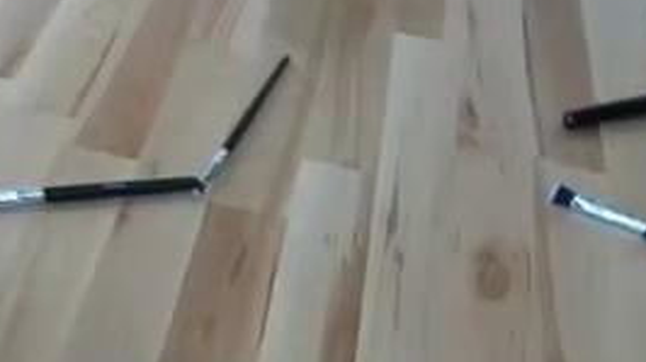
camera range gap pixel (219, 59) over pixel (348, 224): 8.1 cm
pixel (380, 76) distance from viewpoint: 52.8 cm
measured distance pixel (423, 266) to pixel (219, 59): 19.2 cm
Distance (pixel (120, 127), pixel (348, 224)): 14.1 cm
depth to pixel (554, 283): 42.8 cm
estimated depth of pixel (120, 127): 44.8 cm
